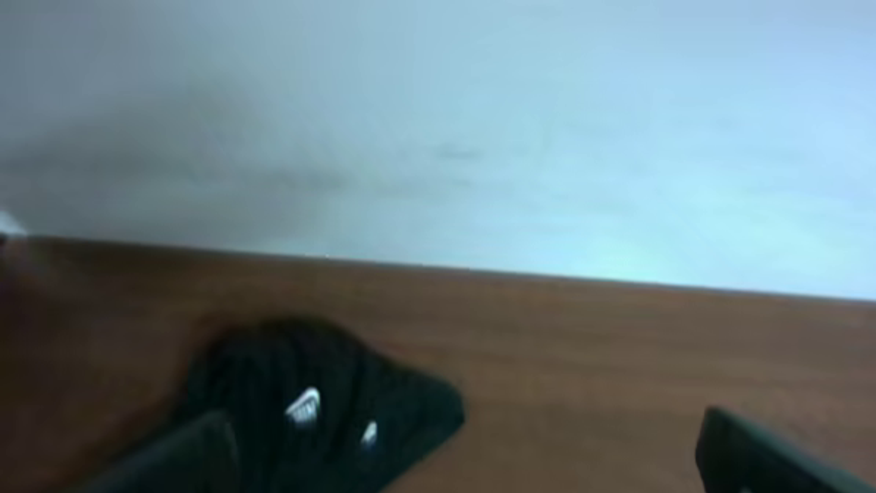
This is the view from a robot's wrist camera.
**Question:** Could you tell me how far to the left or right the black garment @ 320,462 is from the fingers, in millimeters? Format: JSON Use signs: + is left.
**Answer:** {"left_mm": 126}

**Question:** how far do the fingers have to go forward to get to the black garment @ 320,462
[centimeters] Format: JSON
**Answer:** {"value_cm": 21}

